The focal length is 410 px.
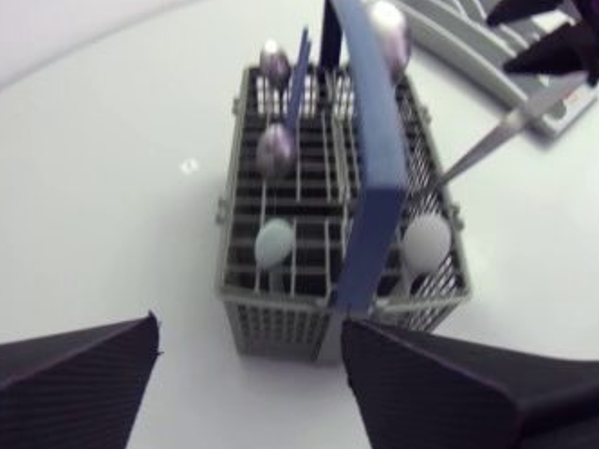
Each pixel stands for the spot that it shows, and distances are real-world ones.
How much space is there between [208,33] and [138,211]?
0.361 metres

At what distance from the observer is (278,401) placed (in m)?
0.296

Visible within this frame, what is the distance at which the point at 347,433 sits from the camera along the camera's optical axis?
284mm

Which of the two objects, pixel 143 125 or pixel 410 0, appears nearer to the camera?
pixel 143 125

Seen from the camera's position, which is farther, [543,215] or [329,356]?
[543,215]

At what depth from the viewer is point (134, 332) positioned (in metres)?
0.085

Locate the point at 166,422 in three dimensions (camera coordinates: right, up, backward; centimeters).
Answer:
(-9.9, -15.5, -27.8)

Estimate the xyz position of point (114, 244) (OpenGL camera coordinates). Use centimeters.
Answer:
(-17.8, -2.0, -36.6)

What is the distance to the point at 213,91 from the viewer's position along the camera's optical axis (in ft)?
1.657

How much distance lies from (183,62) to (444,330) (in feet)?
1.600

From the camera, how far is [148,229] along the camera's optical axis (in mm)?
378

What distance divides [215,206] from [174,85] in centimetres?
22.1

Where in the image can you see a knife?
(509, 121)

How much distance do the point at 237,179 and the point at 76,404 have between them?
0.219 m

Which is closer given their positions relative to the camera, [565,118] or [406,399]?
[406,399]

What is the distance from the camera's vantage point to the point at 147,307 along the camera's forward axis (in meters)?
0.332

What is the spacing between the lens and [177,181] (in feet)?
1.359

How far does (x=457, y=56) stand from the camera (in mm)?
538
